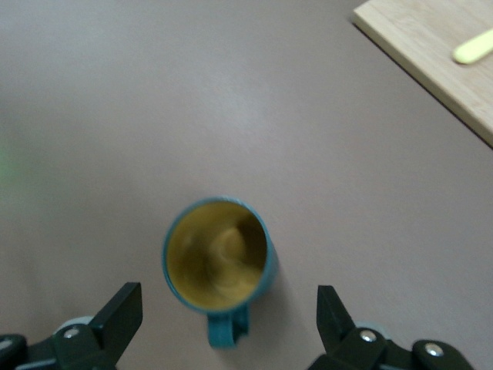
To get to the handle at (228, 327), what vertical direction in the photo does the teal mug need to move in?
Down.
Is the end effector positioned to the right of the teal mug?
Yes.
